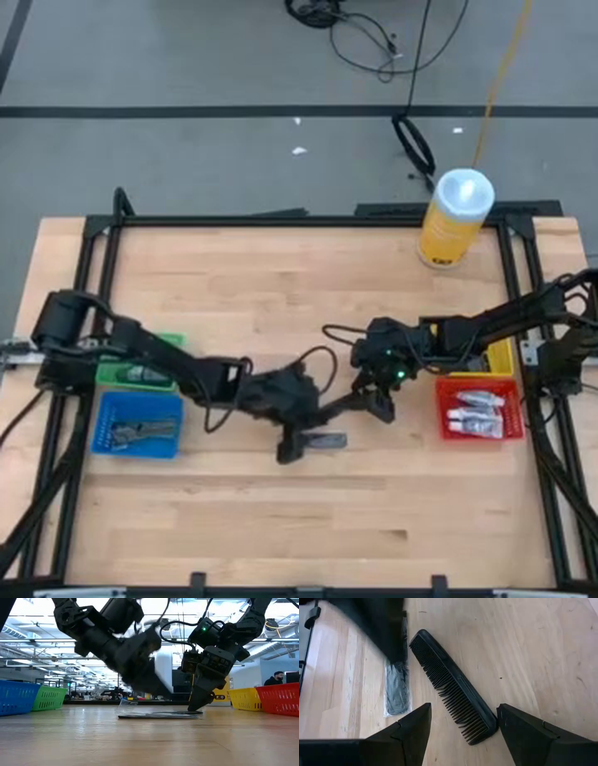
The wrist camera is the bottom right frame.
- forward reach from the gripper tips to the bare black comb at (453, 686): 2 cm
